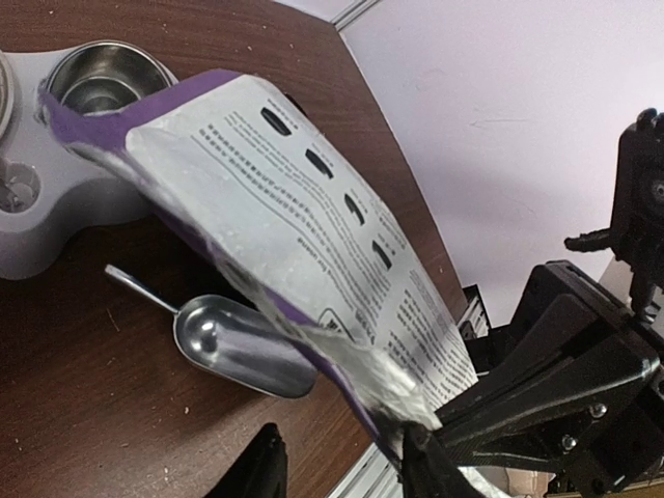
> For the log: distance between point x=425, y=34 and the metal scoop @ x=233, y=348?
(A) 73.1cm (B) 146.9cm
(A)
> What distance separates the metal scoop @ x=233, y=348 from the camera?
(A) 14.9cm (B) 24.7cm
(B)
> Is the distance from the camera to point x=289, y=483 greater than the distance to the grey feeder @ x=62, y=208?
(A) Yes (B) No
(A)
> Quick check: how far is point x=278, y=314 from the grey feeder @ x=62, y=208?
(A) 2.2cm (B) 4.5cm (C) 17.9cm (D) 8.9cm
(C)
